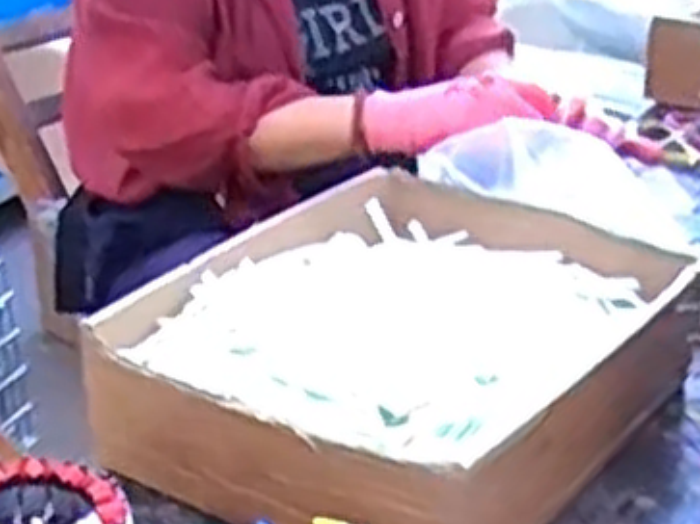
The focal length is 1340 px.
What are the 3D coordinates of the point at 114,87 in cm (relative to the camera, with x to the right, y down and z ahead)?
(-20.1, -15.0, 113.2)

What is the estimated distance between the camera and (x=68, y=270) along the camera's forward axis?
126.3cm

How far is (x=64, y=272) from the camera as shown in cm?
126.3

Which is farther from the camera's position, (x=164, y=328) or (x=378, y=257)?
(x=378, y=257)

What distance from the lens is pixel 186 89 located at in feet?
3.626

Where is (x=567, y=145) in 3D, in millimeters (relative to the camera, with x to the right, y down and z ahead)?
(150, -81, 947)

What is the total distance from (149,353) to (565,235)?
0.296 m

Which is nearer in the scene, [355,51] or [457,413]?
[457,413]

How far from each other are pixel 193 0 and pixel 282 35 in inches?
3.40

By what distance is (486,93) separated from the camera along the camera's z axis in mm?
1080

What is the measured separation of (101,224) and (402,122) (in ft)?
1.043

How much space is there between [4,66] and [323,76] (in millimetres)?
351

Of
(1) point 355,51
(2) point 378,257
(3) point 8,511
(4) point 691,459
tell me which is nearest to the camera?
(3) point 8,511

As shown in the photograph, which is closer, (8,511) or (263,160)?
(8,511)

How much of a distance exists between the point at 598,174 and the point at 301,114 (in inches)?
10.24

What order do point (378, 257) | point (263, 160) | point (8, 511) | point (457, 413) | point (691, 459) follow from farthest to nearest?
point (263, 160) → point (378, 257) → point (691, 459) → point (457, 413) → point (8, 511)

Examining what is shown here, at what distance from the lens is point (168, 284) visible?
0.767 m

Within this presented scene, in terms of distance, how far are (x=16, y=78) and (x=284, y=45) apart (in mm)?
379

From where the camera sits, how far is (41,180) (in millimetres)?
1373

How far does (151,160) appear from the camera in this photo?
1.145 metres

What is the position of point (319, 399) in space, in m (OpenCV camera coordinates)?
(-0.016, 0.070, 0.685)

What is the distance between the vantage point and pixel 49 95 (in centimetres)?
138.7

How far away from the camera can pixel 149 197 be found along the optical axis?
3.884 ft
